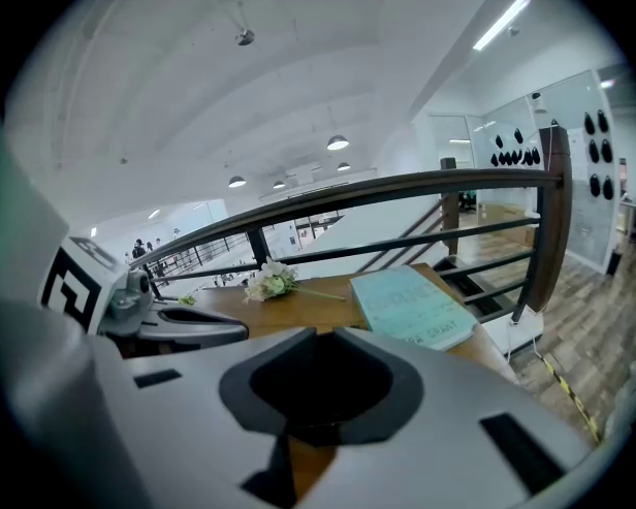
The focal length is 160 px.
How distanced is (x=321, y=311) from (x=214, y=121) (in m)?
4.172

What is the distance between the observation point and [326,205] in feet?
1.689

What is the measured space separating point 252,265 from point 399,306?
62.9 cm

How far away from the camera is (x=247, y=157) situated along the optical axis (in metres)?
3.870

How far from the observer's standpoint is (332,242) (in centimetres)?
209.0

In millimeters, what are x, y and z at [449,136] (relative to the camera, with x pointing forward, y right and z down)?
(1988, 2566, -2302)

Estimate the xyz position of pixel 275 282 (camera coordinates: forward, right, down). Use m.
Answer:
(0.471, -0.133, 0.087)

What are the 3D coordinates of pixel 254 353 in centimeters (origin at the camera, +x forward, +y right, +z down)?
(6.5, -3.0, 4.7)

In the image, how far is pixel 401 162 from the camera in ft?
9.501

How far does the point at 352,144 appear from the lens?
368.4cm

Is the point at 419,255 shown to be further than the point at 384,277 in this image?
Yes

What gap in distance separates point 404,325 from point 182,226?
5.753 meters

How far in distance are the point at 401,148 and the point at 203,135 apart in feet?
14.410

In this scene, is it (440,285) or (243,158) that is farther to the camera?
(243,158)

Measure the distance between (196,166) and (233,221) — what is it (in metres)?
4.458

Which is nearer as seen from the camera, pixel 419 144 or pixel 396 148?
pixel 419 144

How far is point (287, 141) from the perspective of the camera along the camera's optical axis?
3650 mm

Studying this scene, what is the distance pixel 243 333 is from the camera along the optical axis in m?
0.143

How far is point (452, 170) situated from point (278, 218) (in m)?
0.646

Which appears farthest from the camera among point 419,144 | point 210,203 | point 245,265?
point 210,203

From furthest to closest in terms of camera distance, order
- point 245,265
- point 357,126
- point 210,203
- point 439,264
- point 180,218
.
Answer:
point 210,203
point 180,218
point 357,126
point 439,264
point 245,265

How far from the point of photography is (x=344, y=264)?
219.2 cm

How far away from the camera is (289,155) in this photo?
4.027 metres
